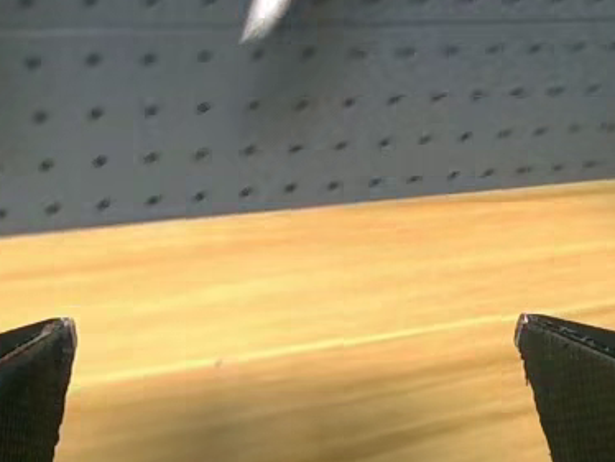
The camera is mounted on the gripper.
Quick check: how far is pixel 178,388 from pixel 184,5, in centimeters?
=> 16.5 cm
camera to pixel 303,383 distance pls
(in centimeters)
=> 26.9 cm
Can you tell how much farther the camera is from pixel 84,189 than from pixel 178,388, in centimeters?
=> 6.8 cm
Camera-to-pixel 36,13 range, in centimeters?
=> 26.8 cm
